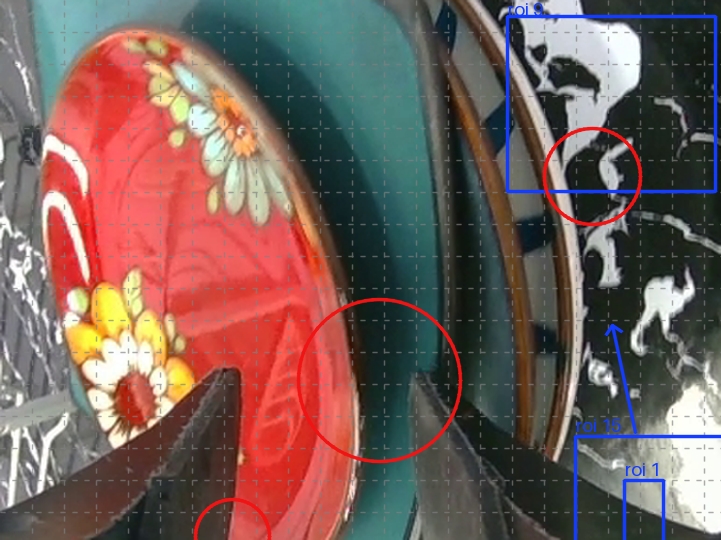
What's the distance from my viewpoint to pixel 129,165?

21.4 cm

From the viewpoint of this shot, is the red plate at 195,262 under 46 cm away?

yes

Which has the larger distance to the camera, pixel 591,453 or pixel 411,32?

pixel 591,453

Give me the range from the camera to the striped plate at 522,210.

13.9 cm

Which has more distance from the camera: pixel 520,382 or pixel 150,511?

pixel 520,382

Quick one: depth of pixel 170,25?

18.2 cm

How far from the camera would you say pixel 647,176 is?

17.4 cm

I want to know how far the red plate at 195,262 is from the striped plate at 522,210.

10.3 cm

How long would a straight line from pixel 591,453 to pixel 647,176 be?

7.5 cm

